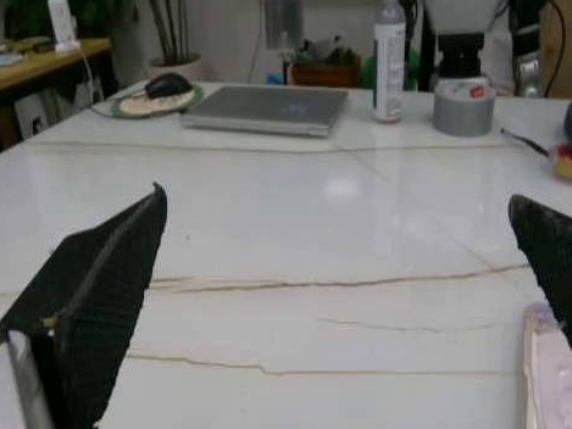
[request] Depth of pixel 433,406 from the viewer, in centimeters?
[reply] 31.2 cm
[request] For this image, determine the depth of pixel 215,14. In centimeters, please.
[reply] 271.8 cm
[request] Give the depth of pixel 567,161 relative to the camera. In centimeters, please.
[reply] 53.0 cm
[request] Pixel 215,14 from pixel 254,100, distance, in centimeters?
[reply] 210.6 cm
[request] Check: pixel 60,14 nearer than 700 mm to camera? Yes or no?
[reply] No
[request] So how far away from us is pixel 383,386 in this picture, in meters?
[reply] 0.329 m
